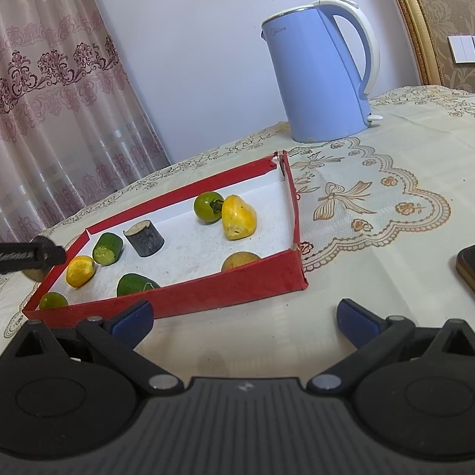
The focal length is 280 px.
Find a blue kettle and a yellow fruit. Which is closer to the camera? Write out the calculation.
Blue kettle: at (323, 89), depth ≈ 38.1 cm
Yellow fruit: at (239, 222), depth ≈ 25.0 cm
Compare the depths: 25.0 < 38.1
Answer: yellow fruit
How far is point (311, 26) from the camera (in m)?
0.330
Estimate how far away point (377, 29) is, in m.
0.678
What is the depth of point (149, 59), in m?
1.091
